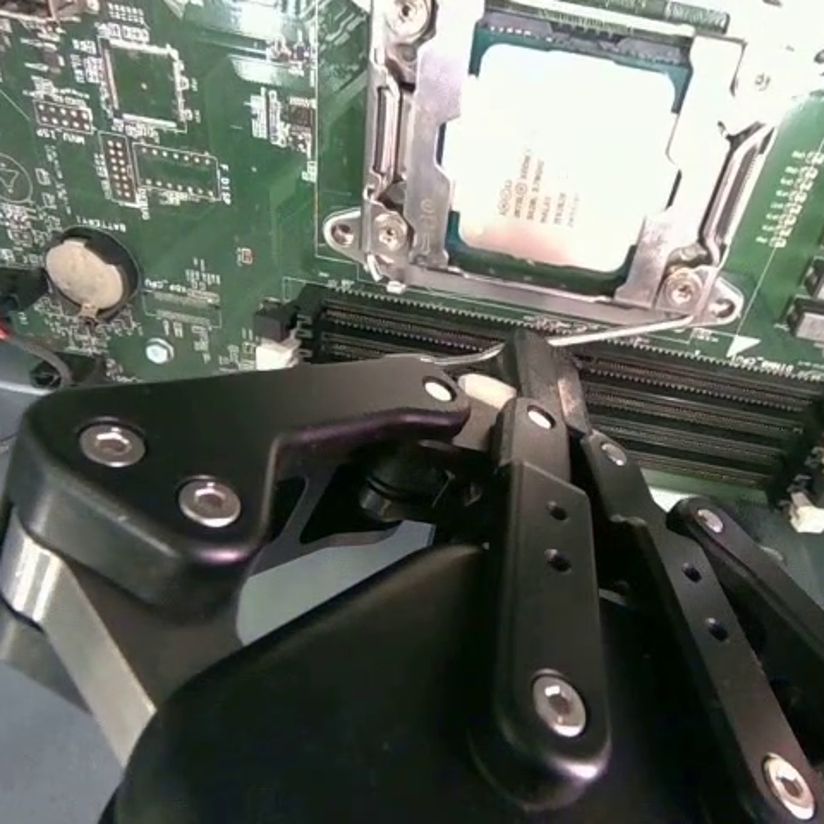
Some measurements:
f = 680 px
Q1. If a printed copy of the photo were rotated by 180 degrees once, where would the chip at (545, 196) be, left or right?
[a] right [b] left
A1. b

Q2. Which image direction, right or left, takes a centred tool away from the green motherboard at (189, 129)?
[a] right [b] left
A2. a

